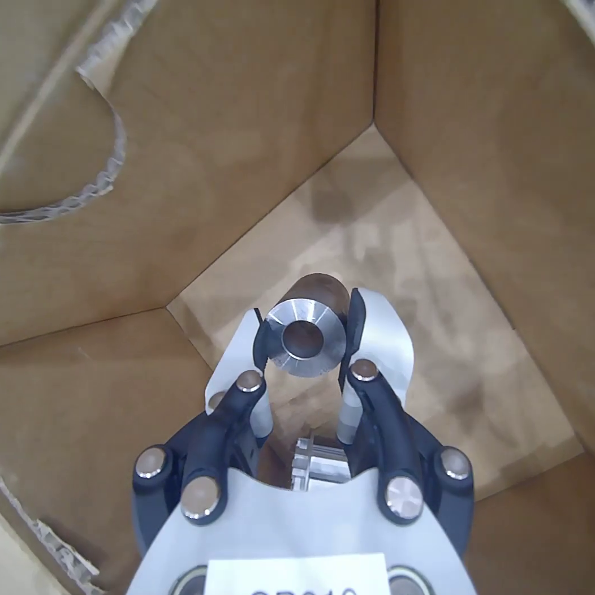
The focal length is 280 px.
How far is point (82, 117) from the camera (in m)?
0.067
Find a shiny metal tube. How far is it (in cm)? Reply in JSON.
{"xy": [292, 361], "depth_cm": 11.8}
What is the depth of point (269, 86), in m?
0.097
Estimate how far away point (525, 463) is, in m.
0.204
